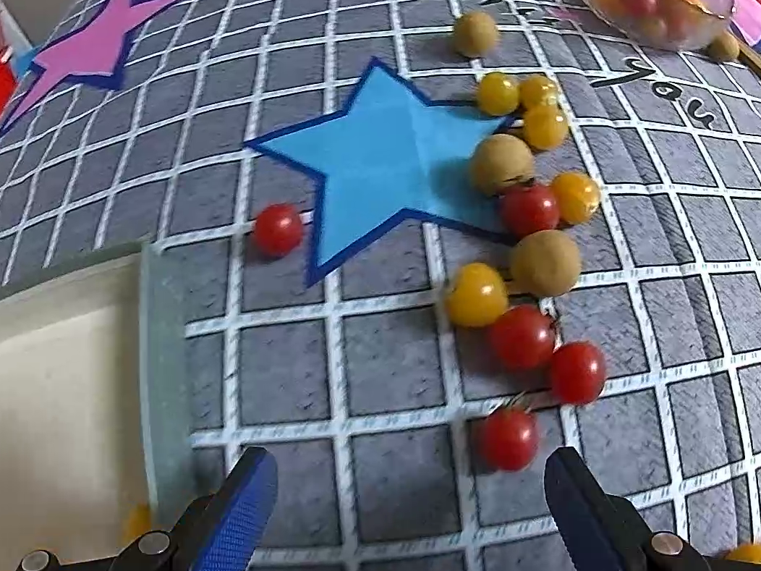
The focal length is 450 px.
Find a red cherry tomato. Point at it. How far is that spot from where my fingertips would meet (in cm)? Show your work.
Where the fingertips would meet: at (409, 450), depth ≈ 13.1 cm
Red cherry tomato: at (576, 365), depth ≈ 13.7 cm
Forward = object depth − fingertip depth = 13.7 − 13.1 = 0.6 cm
Right of the fingertips ≈ 5.4 cm
Down from the fingertips ≈ -2.5 cm
Straight-line distance = √(forward² + right² + down²) = √(0.6² + 5.4² + (-2.5)²) = 6.0 cm
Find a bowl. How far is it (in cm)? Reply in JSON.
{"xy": [689, 19], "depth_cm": 18.6}
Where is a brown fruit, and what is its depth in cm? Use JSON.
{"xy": [500, 162], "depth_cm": 16.0}
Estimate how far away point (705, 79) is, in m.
0.215
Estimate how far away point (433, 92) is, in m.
0.203
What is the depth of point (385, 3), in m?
0.234
